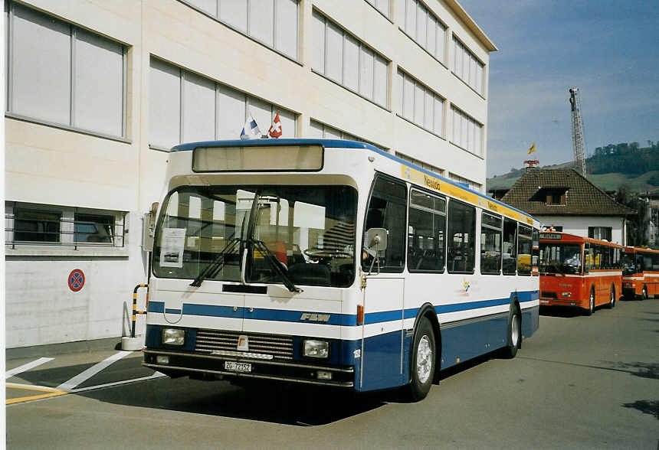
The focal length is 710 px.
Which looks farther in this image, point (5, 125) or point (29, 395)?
point (5, 125)

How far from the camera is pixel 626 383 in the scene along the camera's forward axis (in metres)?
10.6

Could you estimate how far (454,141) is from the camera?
38031mm

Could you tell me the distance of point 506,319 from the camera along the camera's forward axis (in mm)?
13133

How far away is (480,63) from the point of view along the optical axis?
42.2 m

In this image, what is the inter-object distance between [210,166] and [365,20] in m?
20.6

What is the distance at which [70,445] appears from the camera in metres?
6.21

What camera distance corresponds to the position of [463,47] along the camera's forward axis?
39125 mm

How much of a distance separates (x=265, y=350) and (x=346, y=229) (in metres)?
1.45

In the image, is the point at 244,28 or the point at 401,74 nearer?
the point at 244,28

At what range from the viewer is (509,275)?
13281 millimetres

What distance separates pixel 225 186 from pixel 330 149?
122 cm

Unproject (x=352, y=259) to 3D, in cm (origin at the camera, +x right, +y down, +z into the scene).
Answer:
(23, 34, 702)

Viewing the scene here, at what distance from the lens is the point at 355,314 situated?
6961mm

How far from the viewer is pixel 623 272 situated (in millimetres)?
36969

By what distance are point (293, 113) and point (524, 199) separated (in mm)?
53621

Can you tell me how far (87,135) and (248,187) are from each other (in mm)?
8214

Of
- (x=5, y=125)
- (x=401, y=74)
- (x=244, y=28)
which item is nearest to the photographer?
(x=5, y=125)

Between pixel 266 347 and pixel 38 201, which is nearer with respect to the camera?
pixel 266 347

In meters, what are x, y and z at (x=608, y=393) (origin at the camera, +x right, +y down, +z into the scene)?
(3.80, 2.31, 9.71)

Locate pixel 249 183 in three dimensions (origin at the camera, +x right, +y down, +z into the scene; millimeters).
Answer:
(-843, -440, 7492)

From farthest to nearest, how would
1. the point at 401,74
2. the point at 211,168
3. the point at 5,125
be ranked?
the point at 401,74 → the point at 5,125 → the point at 211,168

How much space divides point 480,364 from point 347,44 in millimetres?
16059
